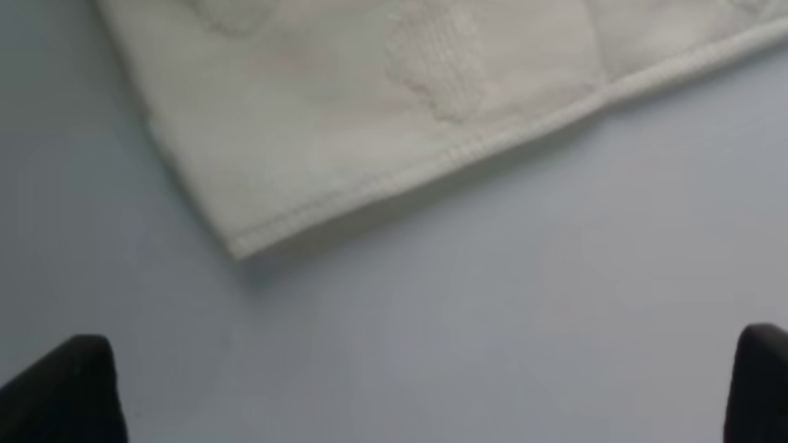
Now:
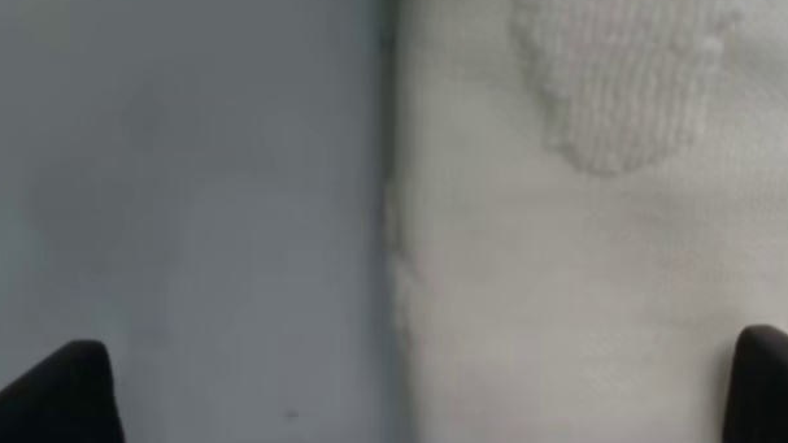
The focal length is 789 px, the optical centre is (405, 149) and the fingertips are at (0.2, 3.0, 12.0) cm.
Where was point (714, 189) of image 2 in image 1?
[307, 19]
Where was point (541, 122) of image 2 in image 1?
[195, 16]
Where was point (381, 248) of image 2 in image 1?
[142, 126]
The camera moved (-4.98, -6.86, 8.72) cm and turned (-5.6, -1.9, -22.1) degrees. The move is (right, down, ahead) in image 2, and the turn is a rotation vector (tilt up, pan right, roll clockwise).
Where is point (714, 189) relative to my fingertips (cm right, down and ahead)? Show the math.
Same point in image 1: (307, 19)
Lens distortion: small
Without the rotation = (307, 19) rotated by (5.6, 1.9, 22.1) degrees = (403, -83)
Parallax in x = 403 − 714 = -311 px
Pixels from centre = 403 − 405 = -2 px
Depth = (focal length × move right − pixels from centre × move ahead) ÷ parallax = (789 × (-4.98) − (-2) × 8.72) ÷ (-311) = (-3929.22 − (-17.44)) ÷ (-311) = -3911.78 ÷ (-311) = 12.6 cm
Right of the camera = (x − centre x) × depth ÷ focal length = (714 − 405) × 12.6 ÷ 789 = 4.9 cm
Down from the camera = (y − centre y) × depth ÷ focal length = (189 − 149) × 12.6 ÷ 789 = 0.6 cm
From the fingertips = (right, down, depth) − fingertips = (4.9, 0.6, 12.6) − (0.2, 3.0, 12.0) = (4.7, -2.4, 0.6) cm
If I closed now, would that point be between the fingertips? no
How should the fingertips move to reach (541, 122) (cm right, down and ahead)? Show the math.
Same point in image 1: (195, 16)
Lens distortion: small
Without the rotation = (195, 16) rotated by (5.6, 1.9, 22.1) degrees = (298, -128)
Parallax in y = -128 − 122 = -250 px
Pixels from centre = -128 − 149 = -277 px
Depth = (focal length × move down − pixels from centre × move ahead) ÷ parallax = (789 × (-6.86) − (-277) × 8.72) ÷ (-250) = (-5412.54 − (-2415.44)) ÷ (-250) = -2997.1 ÷ (-250) = 12.0 cm
Right of the camera = (x − centre x) × depth ÷ focal length = (541 − 405) × 12.0 ÷ 789 = 2.1 cm
Down from the camera = (y − centre y) × depth ÷ focal length = (122 − 149) × 12.0 ÷ 789 = -0.4 cm
From the fingertips = (right, down, depth) − fingertips = (2.1, -0.4, 12.0) − (0.2, 3.0, 12.0) = (1.9, -3.4, 0.0) cm
If I closed now, would that point be between the fingertips? no
